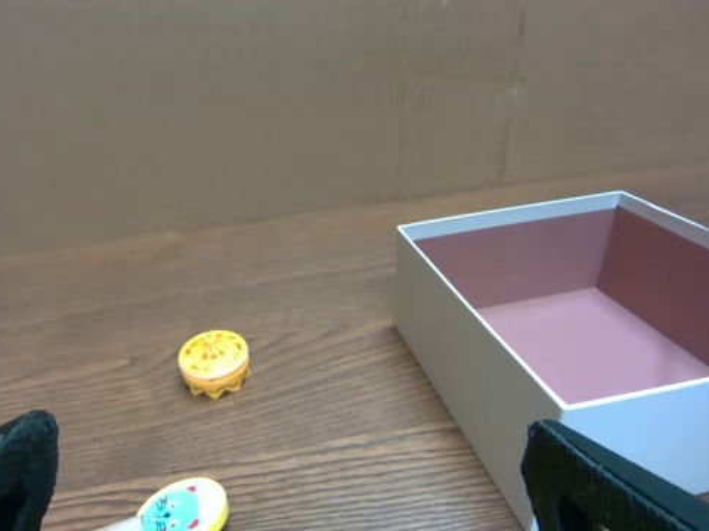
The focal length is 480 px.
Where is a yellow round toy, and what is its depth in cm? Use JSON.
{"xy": [214, 362], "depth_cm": 34.2}
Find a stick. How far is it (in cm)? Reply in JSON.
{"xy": [183, 509], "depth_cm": 25.0}
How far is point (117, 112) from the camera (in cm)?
52.4
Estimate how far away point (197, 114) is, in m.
0.538
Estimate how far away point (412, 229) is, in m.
0.355
